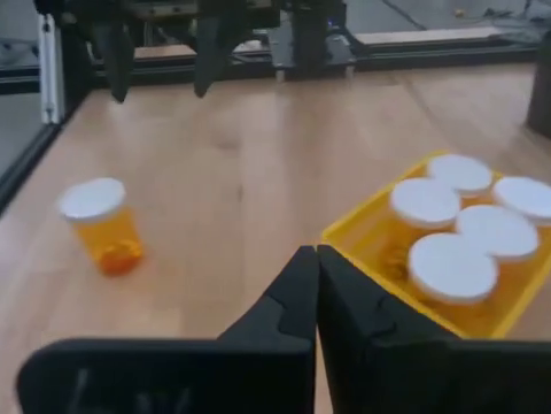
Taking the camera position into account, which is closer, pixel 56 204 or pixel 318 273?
pixel 318 273

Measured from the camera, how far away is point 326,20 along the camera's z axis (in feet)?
1.80

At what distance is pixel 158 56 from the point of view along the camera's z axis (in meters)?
0.61

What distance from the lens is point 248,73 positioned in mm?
590

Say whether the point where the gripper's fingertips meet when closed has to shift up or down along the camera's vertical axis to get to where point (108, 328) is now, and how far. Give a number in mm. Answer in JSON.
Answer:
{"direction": "down", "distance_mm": 68}

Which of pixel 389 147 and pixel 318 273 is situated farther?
pixel 389 147

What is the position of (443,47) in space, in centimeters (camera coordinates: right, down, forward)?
(28.6, -27.0, 62.6)

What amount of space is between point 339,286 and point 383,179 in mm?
322

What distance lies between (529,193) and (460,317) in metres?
0.11

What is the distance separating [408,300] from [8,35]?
4.12 metres

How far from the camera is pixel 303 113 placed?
499 millimetres

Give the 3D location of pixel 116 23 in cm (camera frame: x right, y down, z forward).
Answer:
(-12.3, -14.2, 28.7)

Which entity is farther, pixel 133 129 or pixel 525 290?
pixel 133 129

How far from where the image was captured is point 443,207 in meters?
0.24

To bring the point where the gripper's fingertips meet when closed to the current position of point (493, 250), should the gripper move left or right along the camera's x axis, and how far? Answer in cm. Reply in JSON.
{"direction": "right", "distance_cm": 11.6}

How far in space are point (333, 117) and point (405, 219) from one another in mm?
272

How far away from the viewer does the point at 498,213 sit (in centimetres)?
23.9

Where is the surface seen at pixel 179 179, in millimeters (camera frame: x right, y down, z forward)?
(-101, -29, 395)

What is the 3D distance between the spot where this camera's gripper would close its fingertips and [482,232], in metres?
0.17

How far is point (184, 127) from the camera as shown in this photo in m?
0.48

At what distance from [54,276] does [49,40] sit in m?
0.38

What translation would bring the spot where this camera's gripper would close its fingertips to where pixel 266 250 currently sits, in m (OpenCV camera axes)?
(-0.019, 0.018, 0.206)

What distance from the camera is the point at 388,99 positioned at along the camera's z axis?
52.3cm

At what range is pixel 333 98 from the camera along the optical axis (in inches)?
20.98

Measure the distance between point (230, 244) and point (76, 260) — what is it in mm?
130

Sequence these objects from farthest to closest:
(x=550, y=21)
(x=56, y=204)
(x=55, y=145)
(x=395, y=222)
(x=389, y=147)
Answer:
(x=550, y=21)
(x=55, y=145)
(x=389, y=147)
(x=56, y=204)
(x=395, y=222)

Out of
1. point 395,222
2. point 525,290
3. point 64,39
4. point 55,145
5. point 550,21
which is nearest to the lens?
point 525,290
